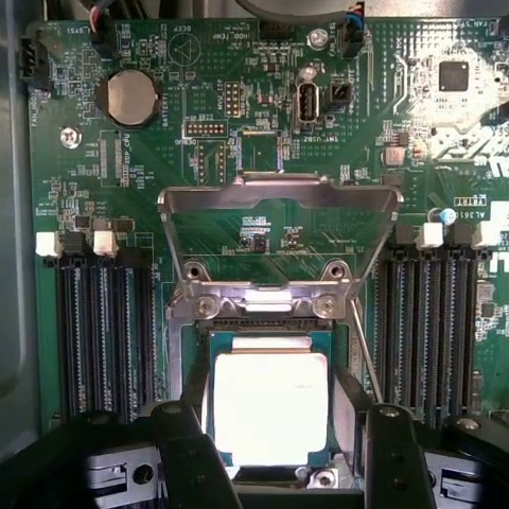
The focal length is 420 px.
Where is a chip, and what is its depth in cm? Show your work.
Location: (453, 73)
Edge pixels: (439, 76), (469, 76)
Apparent size = 469 - 439 = 30 px
Real size ~ 1.1 cm
Depth = focal length * real size / apparent size = 420 * 1.1 / 30 = 15.4 cm
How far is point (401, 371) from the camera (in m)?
0.16
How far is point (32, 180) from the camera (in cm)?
16.1
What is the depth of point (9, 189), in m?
0.15
